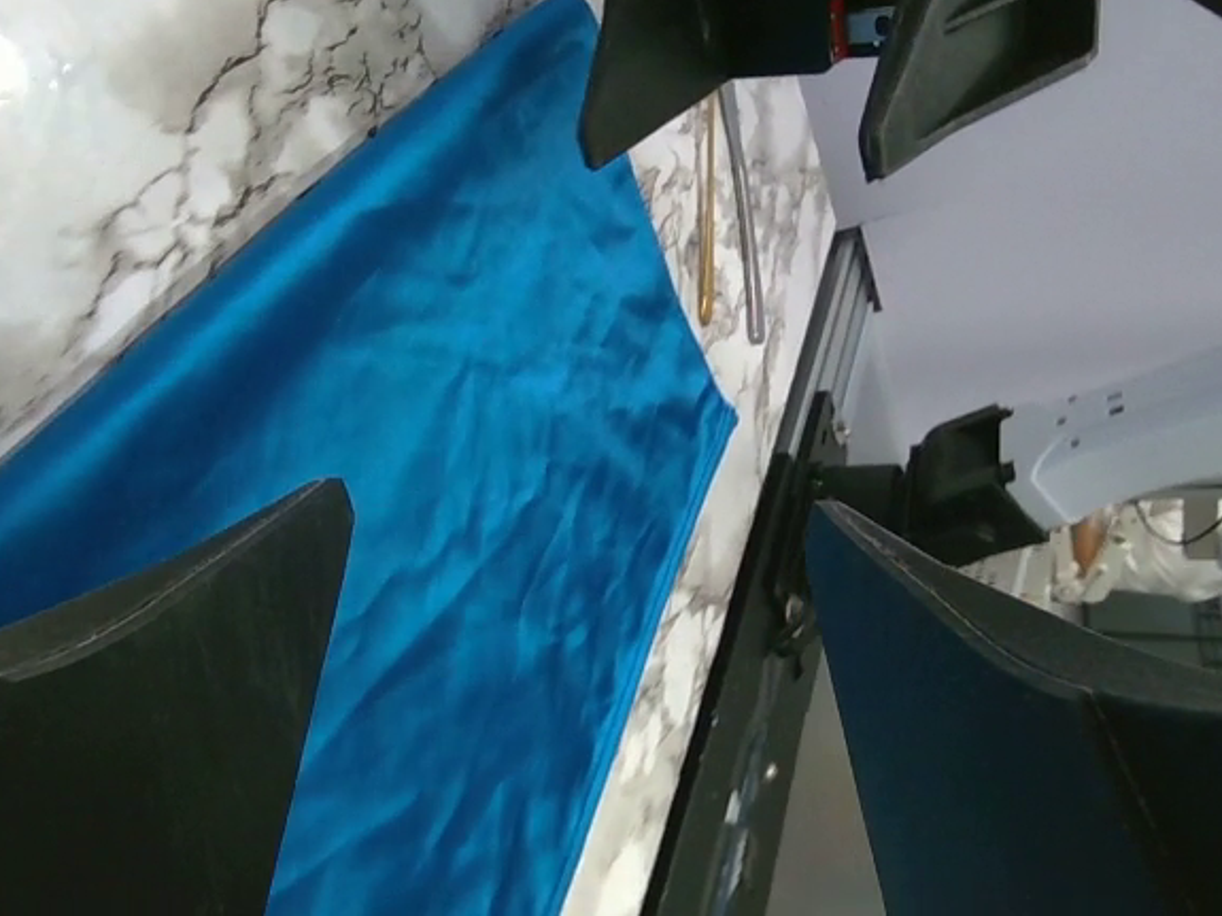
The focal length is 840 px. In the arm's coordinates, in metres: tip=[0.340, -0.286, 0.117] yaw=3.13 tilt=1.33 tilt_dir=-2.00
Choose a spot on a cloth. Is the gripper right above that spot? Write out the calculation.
Cloth: pixel (453, 336)
Where the gripper would land: (232, 540)
Gap right in the image ≈ 0.073 m
Gap up in the image ≈ 0.071 m
Image right, in the arm's axes = (cos(yaw), sin(yaw)) = (cos(3.13), sin(3.13)) = (-1.000, 0.012)
Image up, in the arm's axes = (-sin(yaw), cos(yaw)) = (-0.012, -1.000)
Move = gap right * image right + gap up * image up = 0.073 * (-1.000, 0.012) + 0.071 * (-0.012, -1.000) = (-0.074, -0.070) m
Goal = tip + move = (0.340, -0.286) + (-0.074, -0.070) = (0.266, -0.356) m
Distance to move = sqrt((-0.074)^2 + (-0.070)^2) = 0.102 m
Lined up (within 0.02 m)? 0.102 >= 0.02, so no
